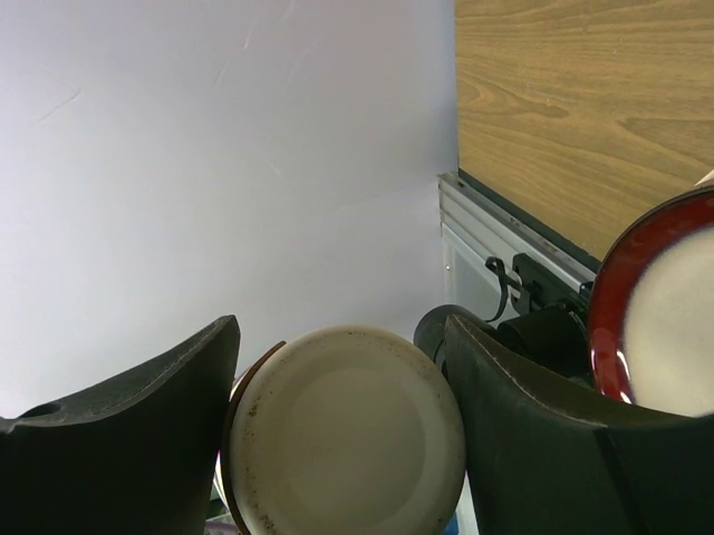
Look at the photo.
depth of point [605, 408]: 7.1 centimeters.
point [106, 191] or point [693, 201] farther away: Point [106, 191].
camera range to point [304, 225]: 58.0 centimeters.
closer to camera (point [308, 371] vs point [289, 184]): Point [308, 371].
point [652, 212] range from camera: 20.4 centimeters.
